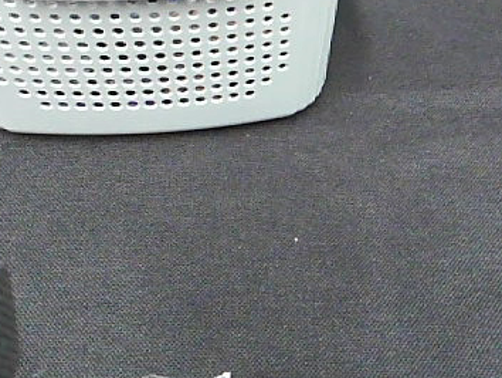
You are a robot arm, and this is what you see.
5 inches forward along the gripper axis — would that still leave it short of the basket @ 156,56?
Yes

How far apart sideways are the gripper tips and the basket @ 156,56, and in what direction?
Left 2.9 inches

